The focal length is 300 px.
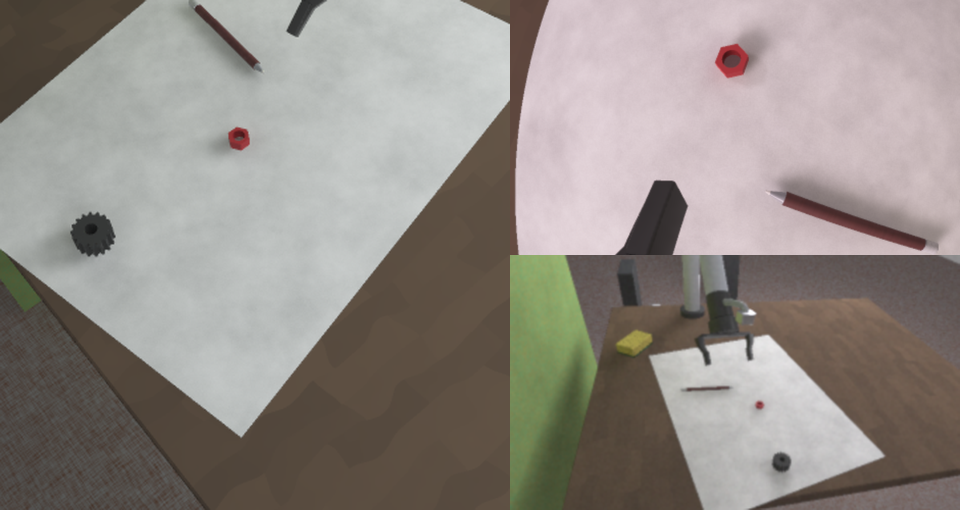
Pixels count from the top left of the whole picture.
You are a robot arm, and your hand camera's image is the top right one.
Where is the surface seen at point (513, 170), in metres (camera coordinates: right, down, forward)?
(-0.199, 0.033, 0.218)

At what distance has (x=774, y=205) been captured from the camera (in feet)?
0.63

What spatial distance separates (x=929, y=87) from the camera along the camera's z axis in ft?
0.62

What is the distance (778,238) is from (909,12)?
0.20 m

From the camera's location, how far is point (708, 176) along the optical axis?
0.20 meters

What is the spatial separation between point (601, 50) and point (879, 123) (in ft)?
0.70

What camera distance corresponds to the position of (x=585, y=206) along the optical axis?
20.7cm

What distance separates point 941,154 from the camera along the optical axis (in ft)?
0.60

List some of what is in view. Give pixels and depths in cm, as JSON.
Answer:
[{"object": "nut", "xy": [726, 54], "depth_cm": 19.9}, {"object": "pen", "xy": [853, 221], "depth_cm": 17.7}]

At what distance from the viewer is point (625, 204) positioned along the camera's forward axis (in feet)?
0.67

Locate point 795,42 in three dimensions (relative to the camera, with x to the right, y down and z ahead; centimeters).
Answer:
(4.1, -5.9, 20.1)

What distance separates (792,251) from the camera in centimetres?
18.9

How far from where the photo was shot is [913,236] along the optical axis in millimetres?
173
